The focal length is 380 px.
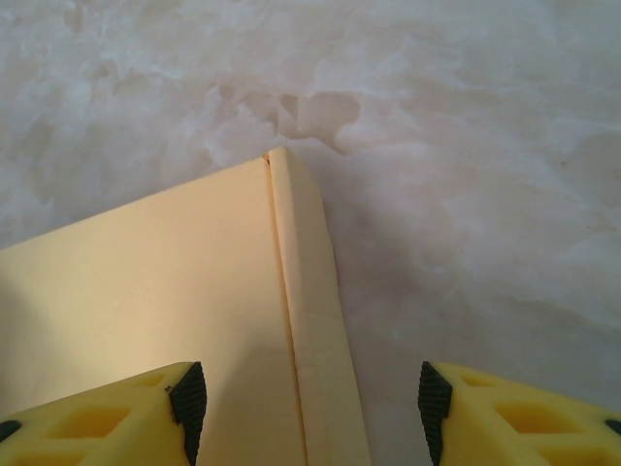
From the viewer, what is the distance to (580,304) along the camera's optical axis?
4.51 inches

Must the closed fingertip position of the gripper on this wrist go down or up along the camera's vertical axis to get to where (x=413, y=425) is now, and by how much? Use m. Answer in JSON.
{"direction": "down", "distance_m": 0.025}

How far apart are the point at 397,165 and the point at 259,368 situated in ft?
0.30

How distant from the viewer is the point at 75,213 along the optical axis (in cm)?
20.0

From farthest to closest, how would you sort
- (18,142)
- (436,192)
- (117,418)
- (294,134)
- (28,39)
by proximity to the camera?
(28,39), (18,142), (294,134), (436,192), (117,418)

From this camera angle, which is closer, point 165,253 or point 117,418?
point 117,418

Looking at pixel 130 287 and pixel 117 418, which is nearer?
pixel 117 418

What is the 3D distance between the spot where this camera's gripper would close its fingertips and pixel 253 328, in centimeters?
2.1

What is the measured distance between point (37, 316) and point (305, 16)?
0.17m

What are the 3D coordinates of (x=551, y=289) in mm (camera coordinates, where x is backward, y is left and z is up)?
(-118, -75, -16)

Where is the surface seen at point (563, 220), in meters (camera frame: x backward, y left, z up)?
(-0.123, -0.082, 0.005)

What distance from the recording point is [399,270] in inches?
5.35

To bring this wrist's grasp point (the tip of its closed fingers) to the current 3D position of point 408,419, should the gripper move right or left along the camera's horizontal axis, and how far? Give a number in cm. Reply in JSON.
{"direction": "right", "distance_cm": 3.0}

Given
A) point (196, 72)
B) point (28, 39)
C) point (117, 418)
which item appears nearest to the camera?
point (117, 418)

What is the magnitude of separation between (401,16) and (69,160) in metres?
0.19

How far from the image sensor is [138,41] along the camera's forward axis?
0.736 ft

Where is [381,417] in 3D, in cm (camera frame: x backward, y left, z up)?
(-12.4, -2.3, -5.9)

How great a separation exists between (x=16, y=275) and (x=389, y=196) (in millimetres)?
144

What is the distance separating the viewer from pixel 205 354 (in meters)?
0.11

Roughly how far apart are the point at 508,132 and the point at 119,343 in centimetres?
15.0

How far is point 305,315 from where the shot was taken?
99 mm

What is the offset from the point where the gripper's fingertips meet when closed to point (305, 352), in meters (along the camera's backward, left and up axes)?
(-0.003, 0.002, 0.006)

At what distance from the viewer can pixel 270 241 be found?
0.11m

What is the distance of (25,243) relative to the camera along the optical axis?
14.4 cm

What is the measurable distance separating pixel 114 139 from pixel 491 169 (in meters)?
0.19

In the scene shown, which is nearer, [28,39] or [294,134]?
[294,134]

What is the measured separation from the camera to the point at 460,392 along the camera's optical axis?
0.07 meters
